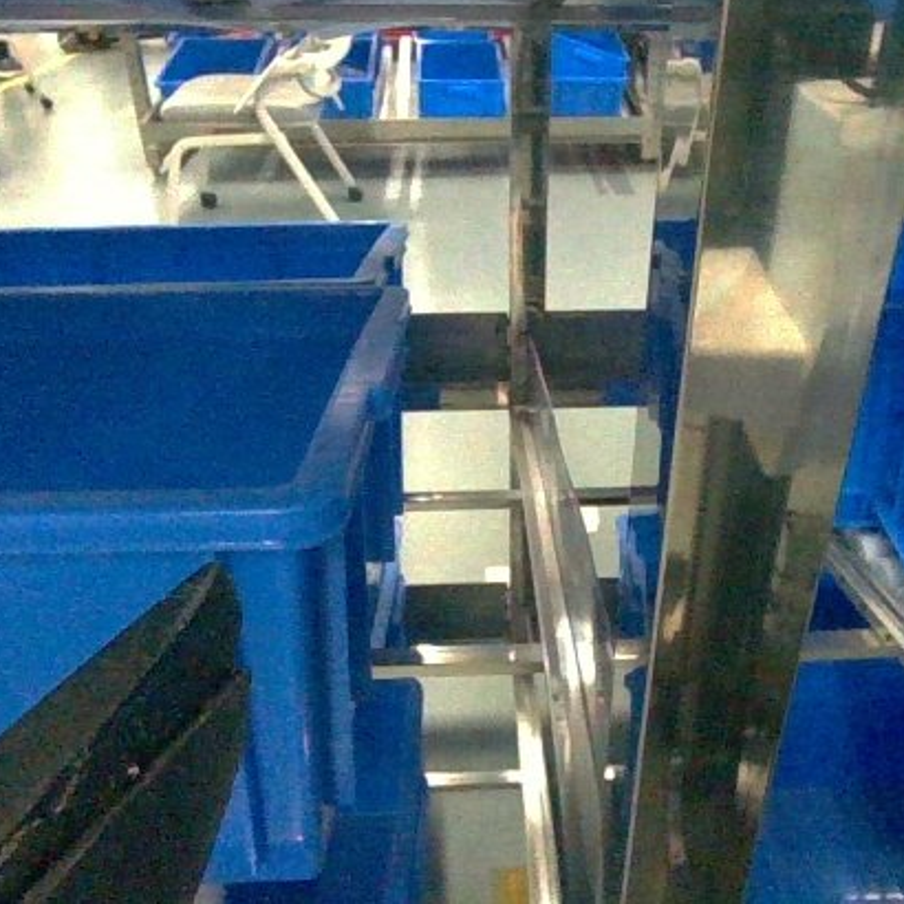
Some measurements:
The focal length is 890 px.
the blue tray at x=38, y=545 side relative to gripper (left/right): left
end effector approach distance the blue tray at x=38, y=545 (centimeters): 13.6
